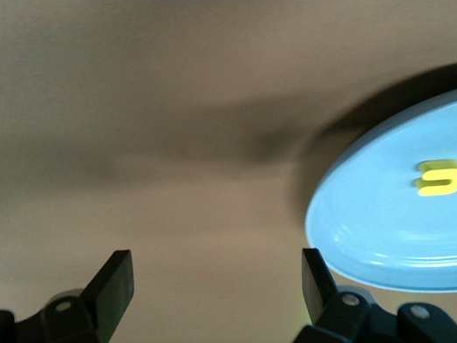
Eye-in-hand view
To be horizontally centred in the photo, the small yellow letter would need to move left.
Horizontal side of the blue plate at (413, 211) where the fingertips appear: left
